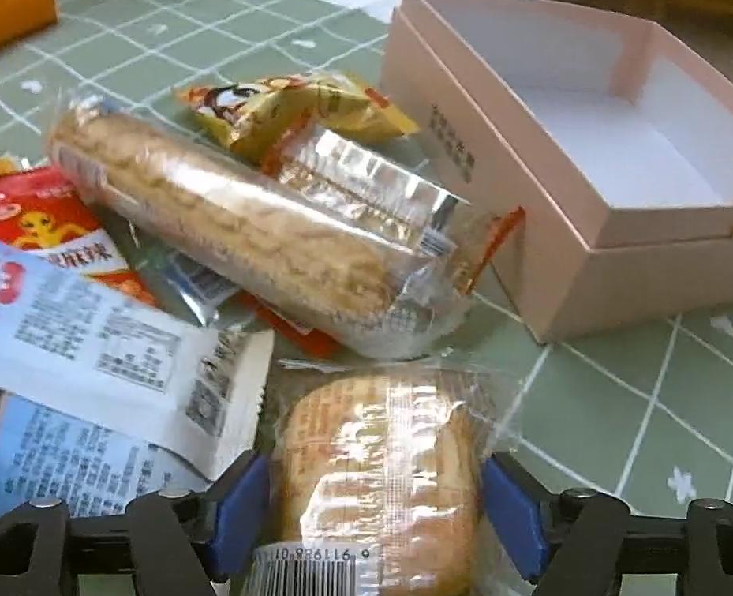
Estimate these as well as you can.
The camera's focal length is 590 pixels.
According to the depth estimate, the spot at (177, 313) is 21 cm from the camera.
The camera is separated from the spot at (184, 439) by 15 cm.
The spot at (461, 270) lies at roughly 21 cm from the camera.
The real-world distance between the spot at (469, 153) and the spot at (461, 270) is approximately 8 cm.
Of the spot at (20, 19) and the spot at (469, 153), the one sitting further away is the spot at (20, 19).
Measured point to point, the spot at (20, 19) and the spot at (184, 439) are 35 cm apart.
